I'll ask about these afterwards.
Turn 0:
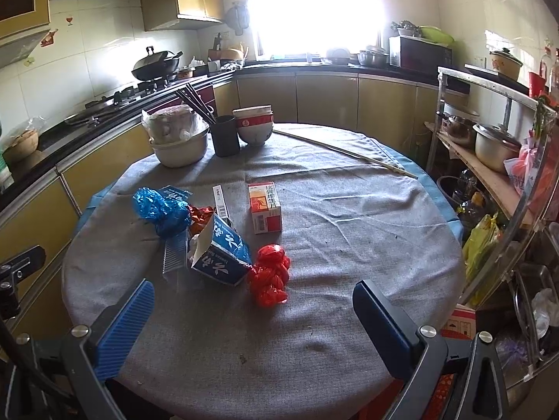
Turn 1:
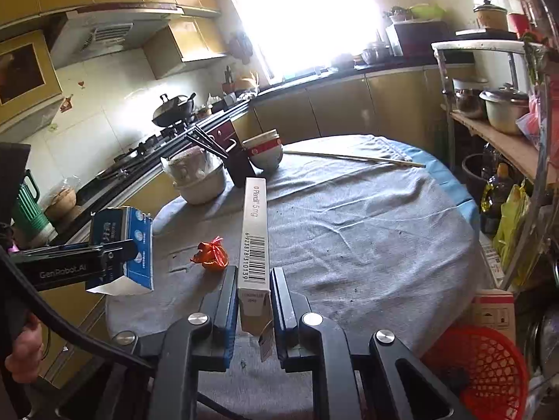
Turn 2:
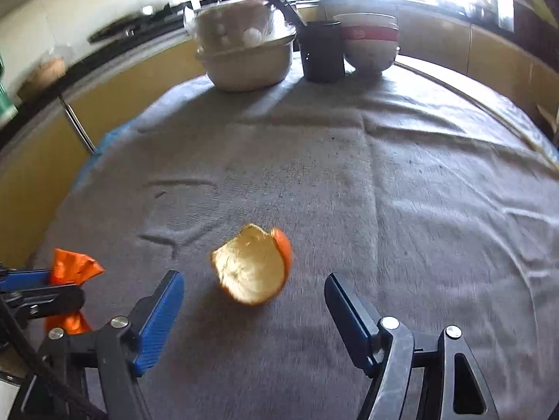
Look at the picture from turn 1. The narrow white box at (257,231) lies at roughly 12.2 cm from the camera.
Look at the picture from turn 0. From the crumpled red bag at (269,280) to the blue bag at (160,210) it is 19.0 cm.
